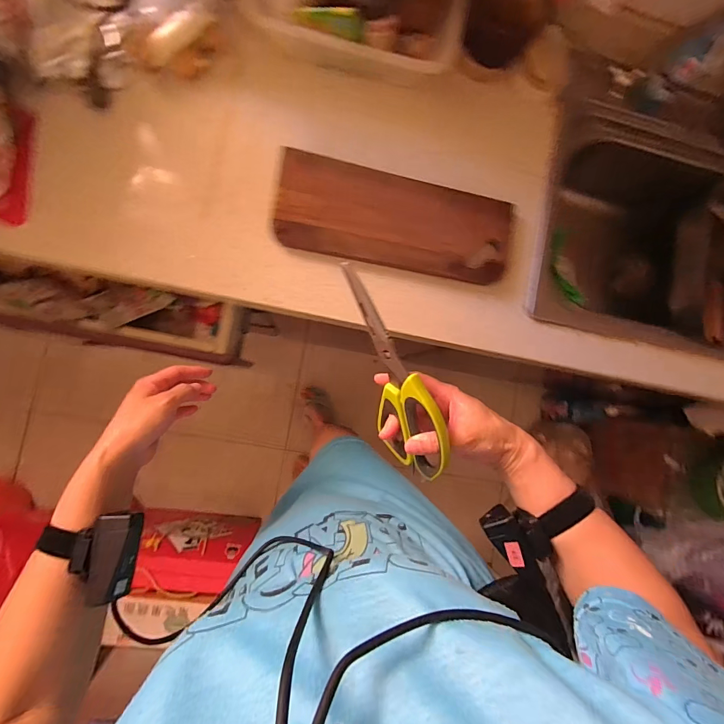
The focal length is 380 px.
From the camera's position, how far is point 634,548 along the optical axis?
33.1 centimetres

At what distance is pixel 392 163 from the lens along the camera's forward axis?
56.6 cm

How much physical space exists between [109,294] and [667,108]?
94.8cm

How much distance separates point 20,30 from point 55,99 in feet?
0.221

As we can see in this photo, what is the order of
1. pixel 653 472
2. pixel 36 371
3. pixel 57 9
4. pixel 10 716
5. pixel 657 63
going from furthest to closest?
pixel 36 371 > pixel 653 472 > pixel 657 63 > pixel 57 9 > pixel 10 716

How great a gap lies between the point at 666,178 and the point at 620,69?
1.185ft

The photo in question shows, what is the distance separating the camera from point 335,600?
24.4 centimetres

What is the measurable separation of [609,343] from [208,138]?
26.27 inches

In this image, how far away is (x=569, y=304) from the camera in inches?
23.40

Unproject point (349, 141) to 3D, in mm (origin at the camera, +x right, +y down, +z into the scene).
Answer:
(-19, -322, 555)

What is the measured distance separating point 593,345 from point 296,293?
45.9 cm

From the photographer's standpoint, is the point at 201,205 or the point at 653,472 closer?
the point at 201,205

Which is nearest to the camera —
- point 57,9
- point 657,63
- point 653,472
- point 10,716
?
point 10,716

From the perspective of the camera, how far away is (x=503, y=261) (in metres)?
0.560

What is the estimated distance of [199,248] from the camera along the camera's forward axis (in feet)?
1.740

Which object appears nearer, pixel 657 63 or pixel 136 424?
pixel 136 424

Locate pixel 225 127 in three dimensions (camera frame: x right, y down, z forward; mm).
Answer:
(-189, -325, 526)

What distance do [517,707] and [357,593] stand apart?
0.104 metres

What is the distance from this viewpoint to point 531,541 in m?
0.341

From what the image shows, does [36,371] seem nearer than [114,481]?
No

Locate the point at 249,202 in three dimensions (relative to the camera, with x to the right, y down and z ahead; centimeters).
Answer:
(-15.6, -22.2, 53.0)

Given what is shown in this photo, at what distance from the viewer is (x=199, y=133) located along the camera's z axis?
52.5 cm

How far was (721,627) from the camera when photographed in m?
0.910
